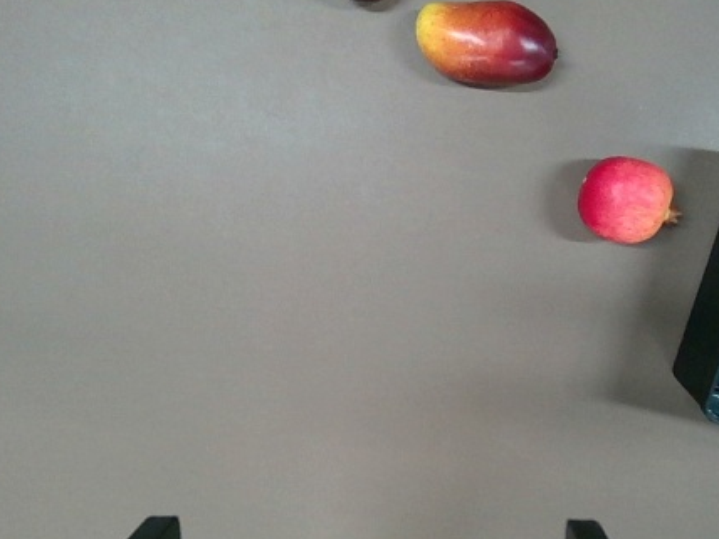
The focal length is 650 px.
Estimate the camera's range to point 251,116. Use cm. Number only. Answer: 62.2
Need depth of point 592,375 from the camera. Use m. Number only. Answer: 0.620
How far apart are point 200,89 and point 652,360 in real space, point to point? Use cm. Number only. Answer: 50.1
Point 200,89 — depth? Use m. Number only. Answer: 0.623
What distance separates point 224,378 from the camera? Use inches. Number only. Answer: 25.9
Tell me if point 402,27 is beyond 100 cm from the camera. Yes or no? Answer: No
